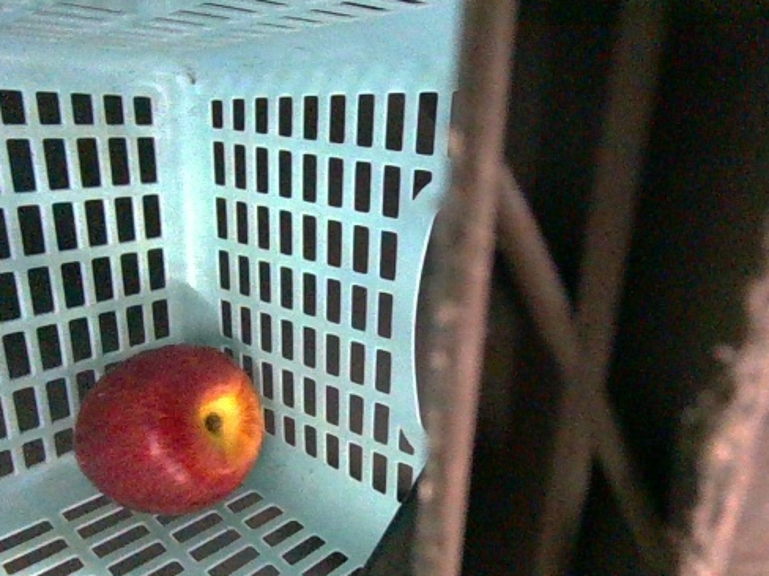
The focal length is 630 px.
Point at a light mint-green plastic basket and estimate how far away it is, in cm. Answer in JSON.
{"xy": [196, 129], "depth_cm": 29.6}
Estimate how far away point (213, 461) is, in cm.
28.7
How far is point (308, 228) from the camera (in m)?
0.28
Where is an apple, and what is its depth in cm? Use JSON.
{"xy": [170, 425], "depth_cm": 27.6}
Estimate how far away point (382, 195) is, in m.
0.26
